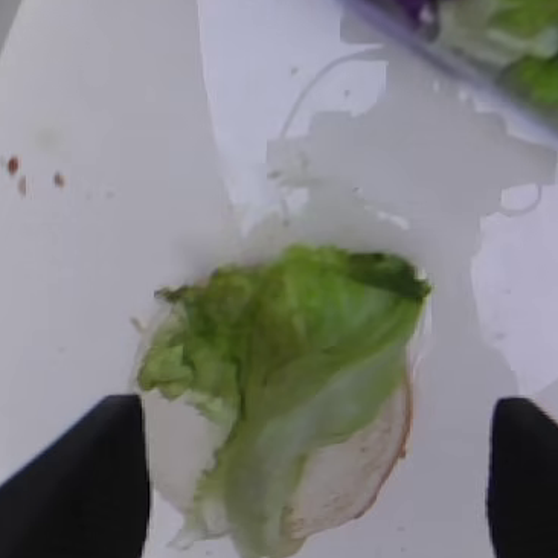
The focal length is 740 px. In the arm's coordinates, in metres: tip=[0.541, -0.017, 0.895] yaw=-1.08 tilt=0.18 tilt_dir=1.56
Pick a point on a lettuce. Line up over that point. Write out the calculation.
Lettuce: pixel (287, 348)
Going straight down, the gripper lands at: (373, 261)
Offset right in the image ≈ -0.025 m
Offset up in the image ≈ -0.025 m
Image right, in the arm's axes = (cos(yaw), sin(yaw)) = (cos(-1.08), sin(-1.08)) = (0.471, -0.882)
Image up, in the arm's axes = (-sin(yaw), cos(yaw)) = (0.882, 0.471)
Move = offset right * image right + offset up * image up = -0.025 * (0.471, -0.882) + (-0.025) * (0.882, 0.471) = (-0.034, 0.010) m
New position = tip + move = (0.541, -0.017) + (-0.034, 0.010) = (0.507, -0.007) m
Distance to move = sqrt((-0.034)^2 + 0.010^2) = 0.035 m
Already lined up (within 0.02 m)? 0.035 >= 0.02, so no
